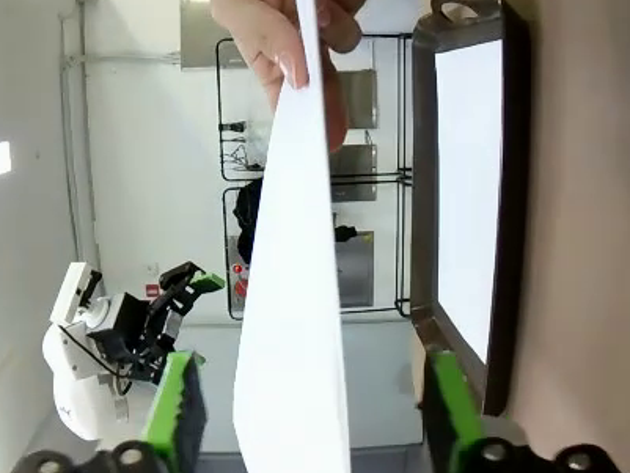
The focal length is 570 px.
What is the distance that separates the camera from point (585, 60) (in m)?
0.315

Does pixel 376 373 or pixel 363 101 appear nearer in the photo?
pixel 363 101

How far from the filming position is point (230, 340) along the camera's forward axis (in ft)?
15.396

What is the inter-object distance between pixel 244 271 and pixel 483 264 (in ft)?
13.382

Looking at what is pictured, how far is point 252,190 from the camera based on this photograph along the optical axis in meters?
4.264

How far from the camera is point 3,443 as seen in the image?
2.682 meters

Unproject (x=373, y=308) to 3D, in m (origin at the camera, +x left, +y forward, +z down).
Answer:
(-0.487, 4.715, 0.608)

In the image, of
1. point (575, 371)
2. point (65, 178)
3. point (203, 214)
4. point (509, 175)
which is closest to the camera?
point (575, 371)

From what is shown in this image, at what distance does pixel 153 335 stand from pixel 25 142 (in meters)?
3.146

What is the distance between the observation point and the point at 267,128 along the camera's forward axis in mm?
4235

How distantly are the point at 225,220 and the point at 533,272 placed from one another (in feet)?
13.409

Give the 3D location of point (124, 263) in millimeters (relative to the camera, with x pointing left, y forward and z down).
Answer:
(1562, 4488, 229)

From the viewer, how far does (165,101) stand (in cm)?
417.1

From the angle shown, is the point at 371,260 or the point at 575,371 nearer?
the point at 575,371

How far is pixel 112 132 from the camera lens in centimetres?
422.2

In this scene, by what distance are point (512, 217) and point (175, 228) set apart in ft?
13.771

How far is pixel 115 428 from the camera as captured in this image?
2.348ft

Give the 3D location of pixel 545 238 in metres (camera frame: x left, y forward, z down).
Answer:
(-0.171, 0.397, 0.002)

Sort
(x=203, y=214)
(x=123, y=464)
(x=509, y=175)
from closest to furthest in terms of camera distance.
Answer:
(x=123, y=464)
(x=509, y=175)
(x=203, y=214)

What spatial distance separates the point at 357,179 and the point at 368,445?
7.918ft

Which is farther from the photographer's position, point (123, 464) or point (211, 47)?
point (211, 47)

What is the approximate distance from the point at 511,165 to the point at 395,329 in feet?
14.271

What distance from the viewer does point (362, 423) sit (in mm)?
4869
